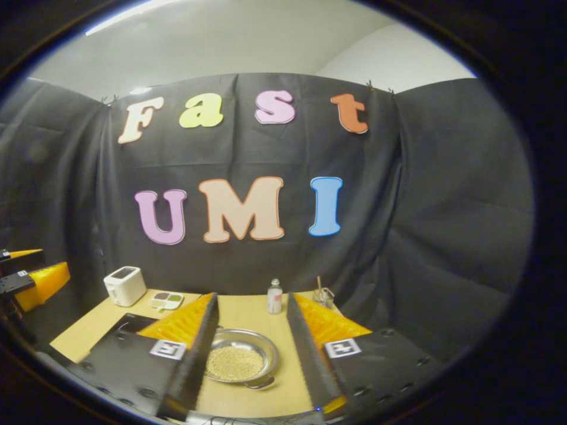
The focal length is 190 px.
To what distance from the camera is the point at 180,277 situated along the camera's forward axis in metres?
0.81

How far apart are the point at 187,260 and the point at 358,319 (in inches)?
44.00

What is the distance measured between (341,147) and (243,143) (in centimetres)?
47.0

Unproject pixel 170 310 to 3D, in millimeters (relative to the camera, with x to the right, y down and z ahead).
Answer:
(-487, 509, 636)

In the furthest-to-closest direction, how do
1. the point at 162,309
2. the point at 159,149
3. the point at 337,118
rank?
the point at 337,118
the point at 159,149
the point at 162,309

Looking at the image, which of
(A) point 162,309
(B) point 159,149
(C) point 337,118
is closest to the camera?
(A) point 162,309

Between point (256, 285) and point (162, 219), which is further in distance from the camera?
point (256, 285)

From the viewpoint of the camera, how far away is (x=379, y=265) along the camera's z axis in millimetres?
968

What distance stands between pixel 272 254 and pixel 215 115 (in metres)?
0.80

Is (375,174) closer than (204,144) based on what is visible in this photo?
No

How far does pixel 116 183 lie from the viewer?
702 mm

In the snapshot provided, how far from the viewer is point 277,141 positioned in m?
0.81

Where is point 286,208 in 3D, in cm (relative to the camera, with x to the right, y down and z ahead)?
(1.5, -2.2, 85.0)

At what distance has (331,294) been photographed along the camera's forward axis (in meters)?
0.78

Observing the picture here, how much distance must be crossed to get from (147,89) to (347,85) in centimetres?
116.8

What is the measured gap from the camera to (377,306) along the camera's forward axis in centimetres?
92.6

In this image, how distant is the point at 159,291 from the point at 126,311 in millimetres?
261

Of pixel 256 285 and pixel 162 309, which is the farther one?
pixel 256 285

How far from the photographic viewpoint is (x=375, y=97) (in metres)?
0.82

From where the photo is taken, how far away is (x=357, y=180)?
888 millimetres

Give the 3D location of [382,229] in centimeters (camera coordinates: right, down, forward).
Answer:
(54.2, 10.1, 93.0)

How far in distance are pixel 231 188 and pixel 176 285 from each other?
653 mm

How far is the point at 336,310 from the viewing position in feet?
2.44
